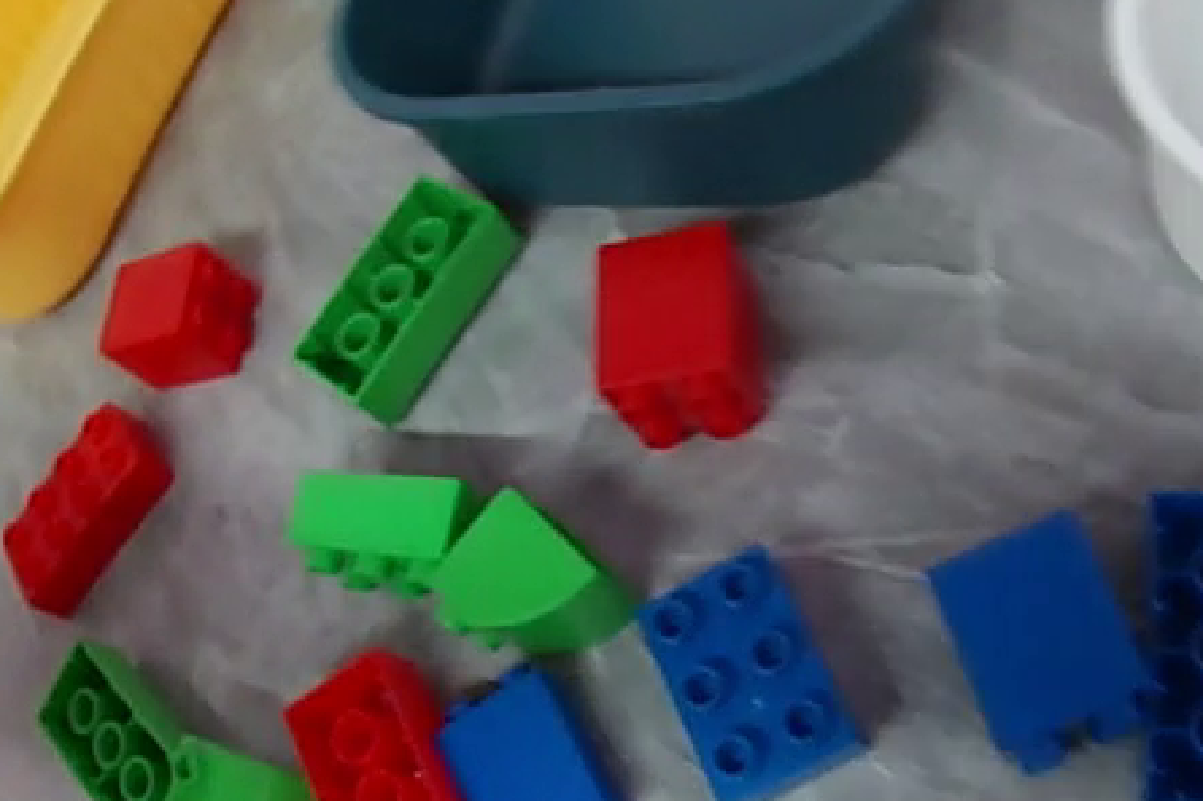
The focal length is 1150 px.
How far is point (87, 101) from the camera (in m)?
0.33
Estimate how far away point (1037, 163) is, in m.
0.28
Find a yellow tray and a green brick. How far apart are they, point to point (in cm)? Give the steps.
Yellow tray: at (76, 71), depth: about 32.2 cm
Green brick: at (430, 265), depth: about 29.5 cm
Gap across the image: about 17.3 cm
Depth gap = 32.2 - 29.5 = 2.7 cm
Straight-line distance = sqrt(gap across the image^2 + depth gap^2) = sqrt(17.3^2 + 2.7^2) = 17.5 cm
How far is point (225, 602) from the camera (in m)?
0.30
